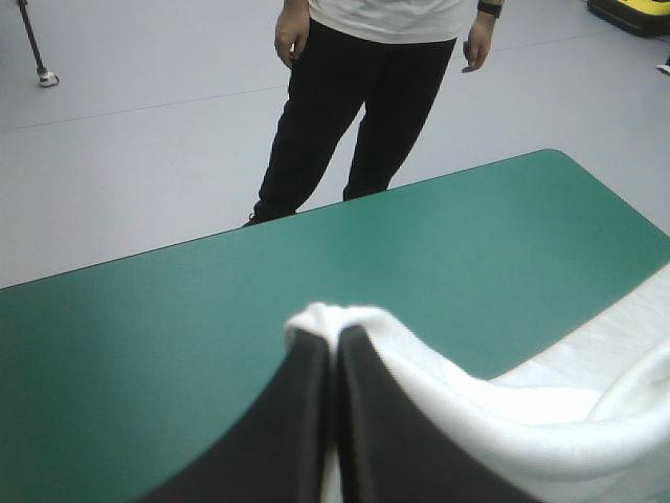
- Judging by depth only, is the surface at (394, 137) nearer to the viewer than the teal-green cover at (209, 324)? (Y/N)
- N
